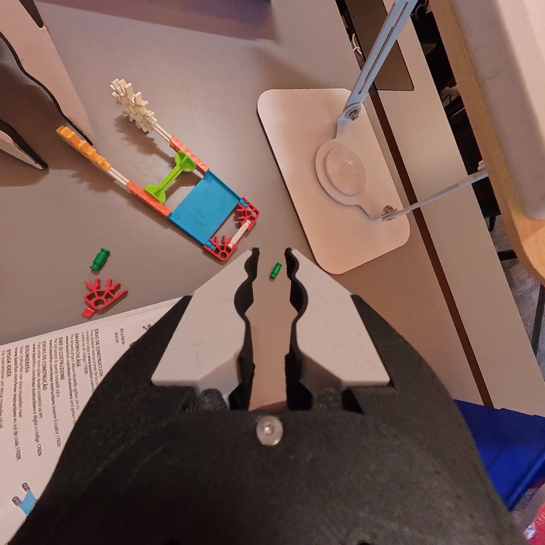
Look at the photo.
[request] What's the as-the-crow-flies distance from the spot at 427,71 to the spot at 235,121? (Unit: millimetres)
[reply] A straight line from the spot at 427,71 to the spot at 235,121 would be 400 mm long.
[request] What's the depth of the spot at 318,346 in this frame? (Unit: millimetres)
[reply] In camera coordinates, the spot at 318,346 has a depth of 73 mm.
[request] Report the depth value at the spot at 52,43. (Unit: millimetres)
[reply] Along the camera's viewing axis, the spot at 52,43 is 137 mm out.
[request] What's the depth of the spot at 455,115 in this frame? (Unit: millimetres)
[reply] As far as I can tell, the spot at 455,115 is 1020 mm from the camera.
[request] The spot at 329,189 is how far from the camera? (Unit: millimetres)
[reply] Measured from the camera, the spot at 329,189 is 270 mm away.
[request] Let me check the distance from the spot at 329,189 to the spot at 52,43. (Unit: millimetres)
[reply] Between the spot at 329,189 and the spot at 52,43, the distance is 242 mm.
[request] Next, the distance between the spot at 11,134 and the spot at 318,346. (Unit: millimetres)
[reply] The vector from the spot at 11,134 to the spot at 318,346 has a length of 230 mm.
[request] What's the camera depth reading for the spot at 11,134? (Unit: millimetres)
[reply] The camera is separated from the spot at 11,134 by 149 mm.
